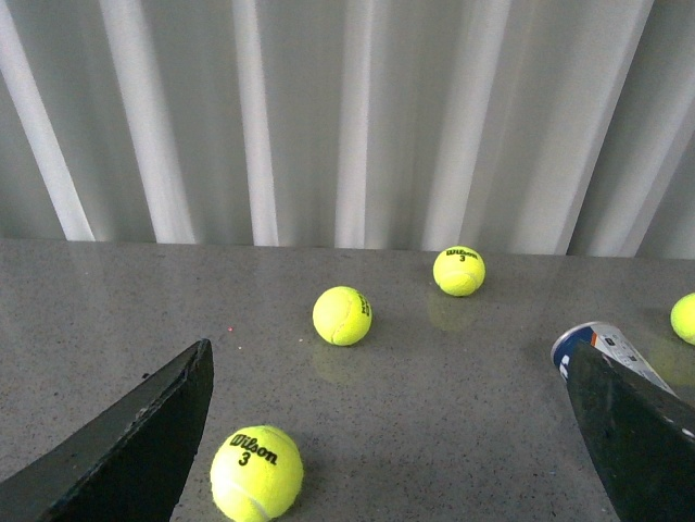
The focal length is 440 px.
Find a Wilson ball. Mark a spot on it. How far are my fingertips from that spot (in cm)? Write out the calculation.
Where the fingertips would meet: pixel (385, 358), depth ≈ 10.2 cm
Wilson ball: pixel (257, 473), depth ≈ 30.5 cm
Ahead = object depth - fingertip depth = 30.5 - 10.2 = 20.3 cm
Right of the fingertips ≈ -7.2 cm
Down from the fingertips ≈ 12.4 cm
Total distance = √(ahead² + right² + down²) = √(20.3² + (-7.2)² + 12.4²) = 24.9 cm
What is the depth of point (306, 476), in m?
0.364
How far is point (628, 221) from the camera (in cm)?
67.9
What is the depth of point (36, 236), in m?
0.723
